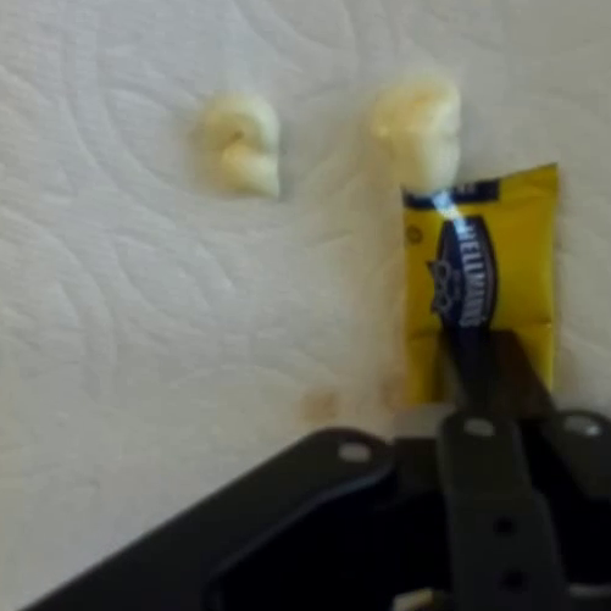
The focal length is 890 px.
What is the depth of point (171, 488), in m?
0.185
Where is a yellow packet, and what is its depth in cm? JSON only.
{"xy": [482, 225], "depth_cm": 16.0}
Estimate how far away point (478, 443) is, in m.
0.123
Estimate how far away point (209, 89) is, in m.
0.158
